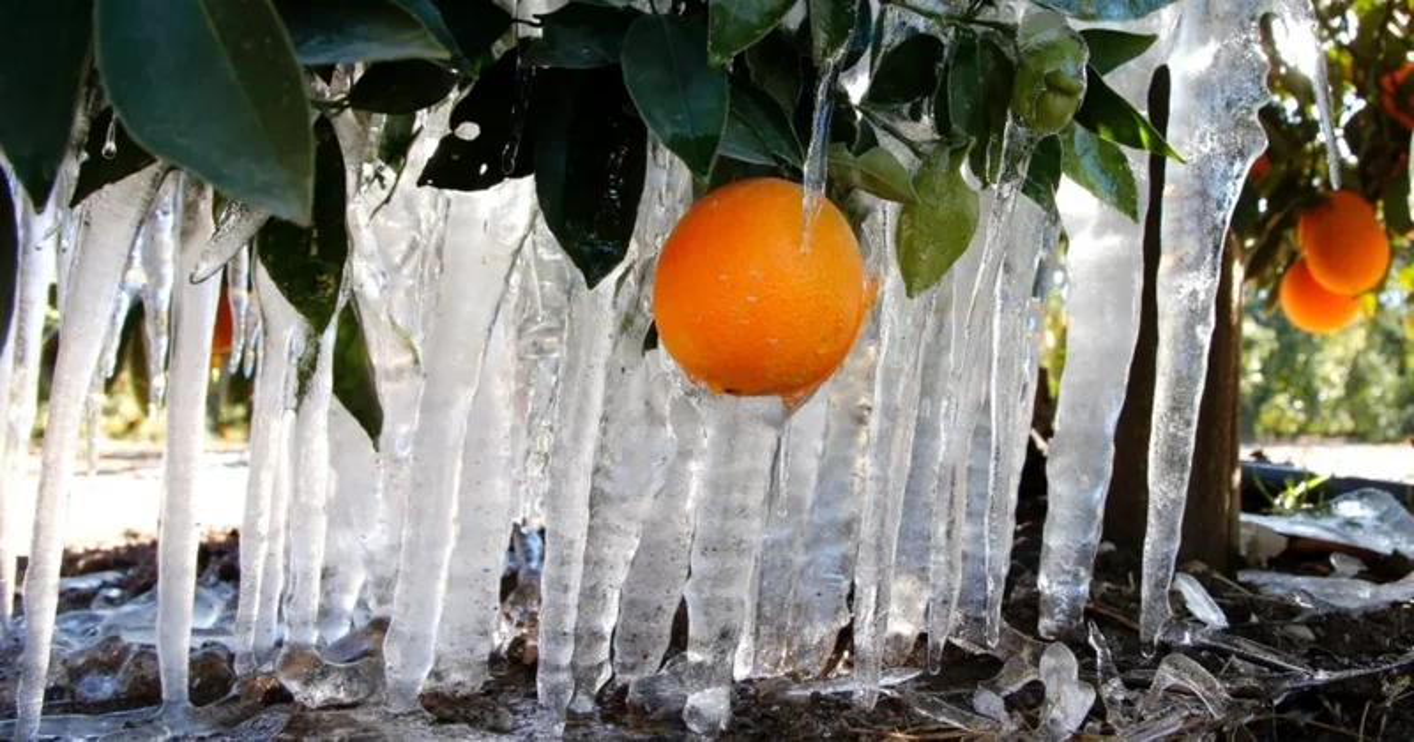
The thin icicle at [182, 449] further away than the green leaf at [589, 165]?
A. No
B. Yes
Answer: B
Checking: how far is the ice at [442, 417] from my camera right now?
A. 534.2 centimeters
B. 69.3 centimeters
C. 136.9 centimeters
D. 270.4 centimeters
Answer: B
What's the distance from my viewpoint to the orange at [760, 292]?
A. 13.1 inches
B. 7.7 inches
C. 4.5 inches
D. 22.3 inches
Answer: D
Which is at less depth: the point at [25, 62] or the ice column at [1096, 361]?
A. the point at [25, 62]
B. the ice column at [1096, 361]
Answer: A
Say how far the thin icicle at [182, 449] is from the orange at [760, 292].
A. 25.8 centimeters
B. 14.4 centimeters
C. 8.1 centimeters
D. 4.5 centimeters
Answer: A
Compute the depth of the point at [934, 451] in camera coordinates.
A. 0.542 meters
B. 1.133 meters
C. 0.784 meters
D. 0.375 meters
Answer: C
